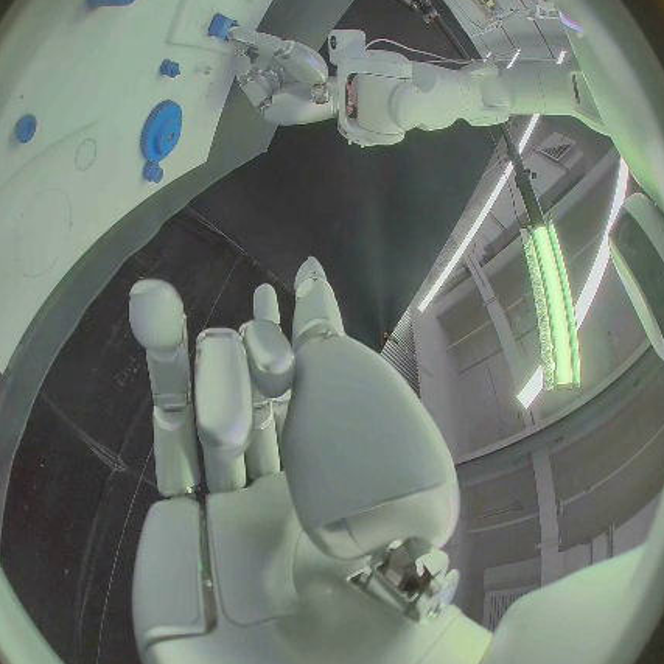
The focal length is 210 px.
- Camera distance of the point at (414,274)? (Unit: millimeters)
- approximately 1164 millimeters
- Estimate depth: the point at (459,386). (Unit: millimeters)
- approximately 2454 millimeters
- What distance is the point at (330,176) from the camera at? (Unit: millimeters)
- approximately 827 millimeters
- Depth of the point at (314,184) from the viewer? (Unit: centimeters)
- approximately 82.9 centimeters
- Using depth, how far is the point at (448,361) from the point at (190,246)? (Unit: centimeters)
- approximately 284.5 centimeters
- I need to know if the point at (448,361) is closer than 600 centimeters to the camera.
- yes
